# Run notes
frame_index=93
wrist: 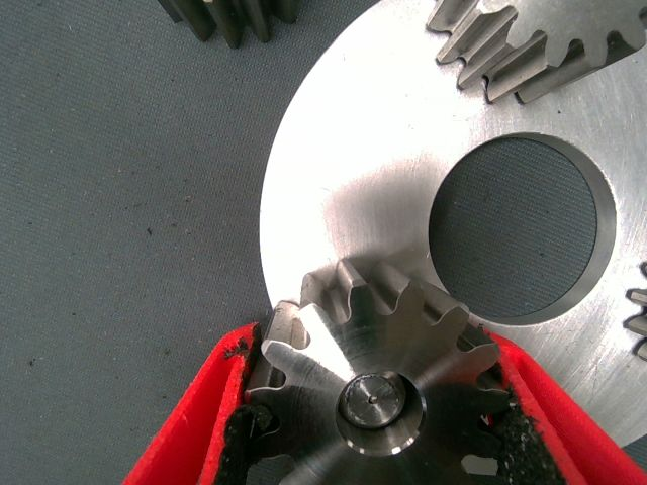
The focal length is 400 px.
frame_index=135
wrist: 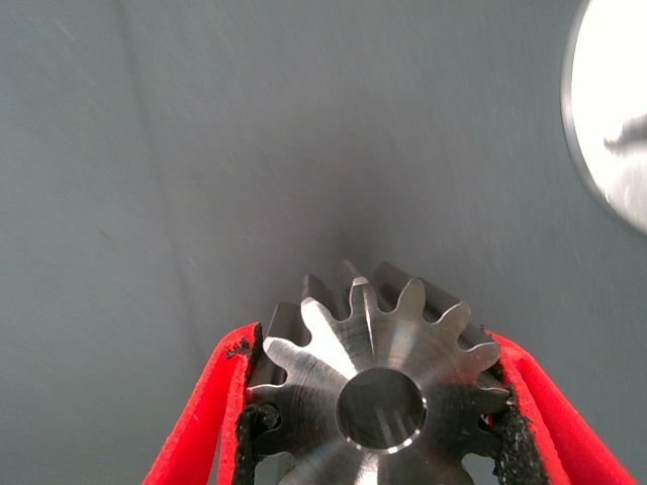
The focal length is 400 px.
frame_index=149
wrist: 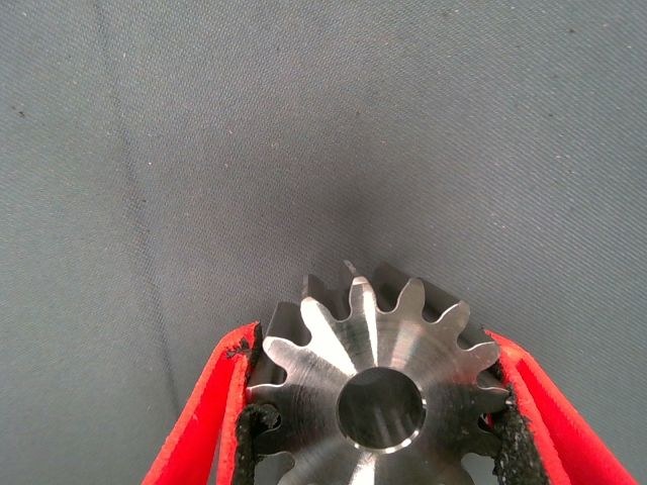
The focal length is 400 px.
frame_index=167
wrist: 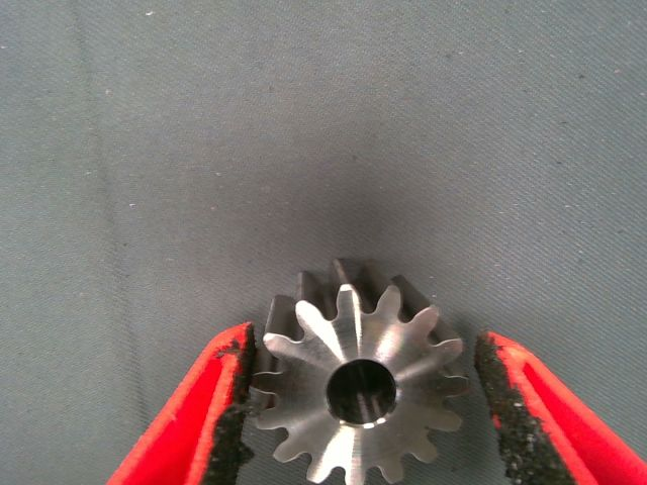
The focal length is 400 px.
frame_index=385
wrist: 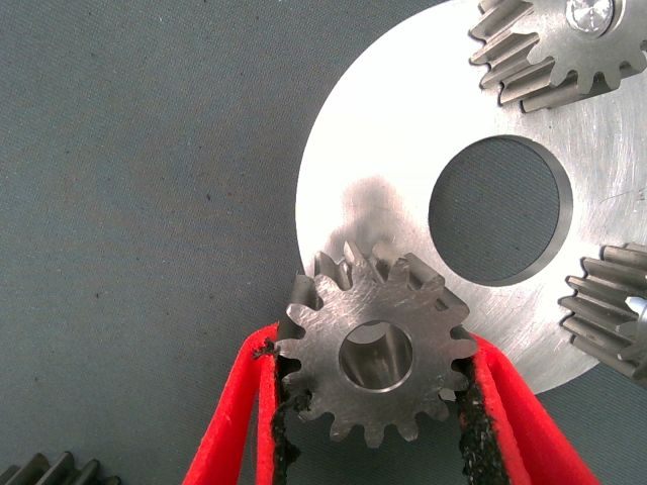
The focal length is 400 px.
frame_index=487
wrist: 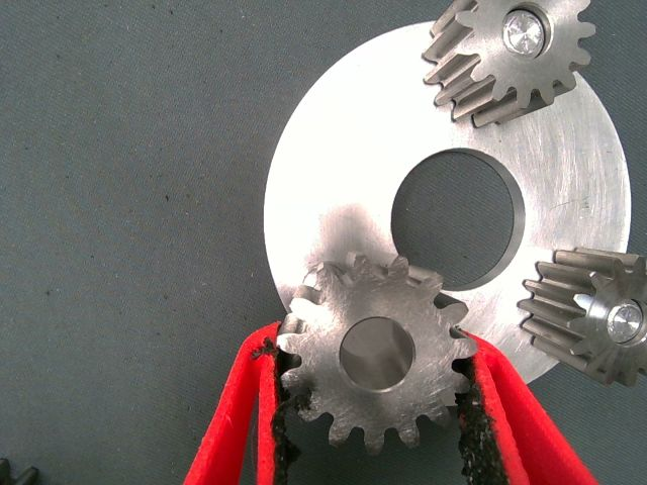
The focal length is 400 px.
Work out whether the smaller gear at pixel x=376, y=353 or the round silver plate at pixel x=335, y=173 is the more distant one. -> The round silver plate, by depth.
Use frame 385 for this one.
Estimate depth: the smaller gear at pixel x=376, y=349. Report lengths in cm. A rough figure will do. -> Roughly 9 cm.
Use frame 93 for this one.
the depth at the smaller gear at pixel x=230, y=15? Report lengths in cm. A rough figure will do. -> Maybe 10 cm.
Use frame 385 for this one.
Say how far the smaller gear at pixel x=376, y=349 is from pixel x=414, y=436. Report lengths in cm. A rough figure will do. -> About 2 cm apart.
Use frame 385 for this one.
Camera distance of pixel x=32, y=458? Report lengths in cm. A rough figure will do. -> 14 cm or so.
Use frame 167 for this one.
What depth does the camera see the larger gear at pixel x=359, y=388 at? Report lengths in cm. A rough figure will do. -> Somewhere near 9 cm.
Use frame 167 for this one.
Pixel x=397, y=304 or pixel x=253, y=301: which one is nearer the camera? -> Pretty sure it's pixel x=397, y=304.
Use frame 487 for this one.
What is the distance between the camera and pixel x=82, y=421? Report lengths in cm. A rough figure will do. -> Roughly 14 cm.
